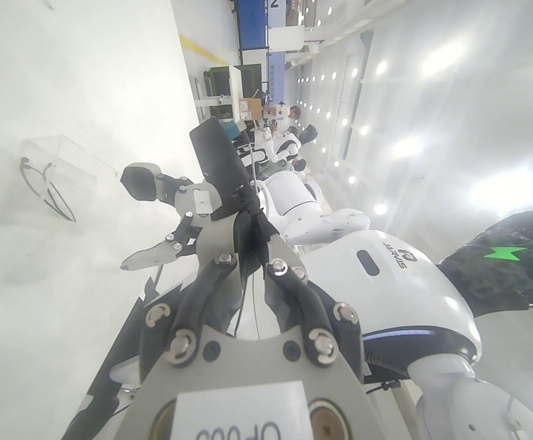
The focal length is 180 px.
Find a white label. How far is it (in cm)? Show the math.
Location: (272, 411)
Edges: (175, 410), (307, 410)
Size in pixels = 307 - 175 = 132 px
True size ~ 3.3 cm
Distance from the camera = focal length * true size / size in pixels = 180 * 3.3 / 132 = 4.5 cm
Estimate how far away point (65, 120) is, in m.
0.246
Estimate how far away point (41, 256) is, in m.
0.213
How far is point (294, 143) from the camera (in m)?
2.342
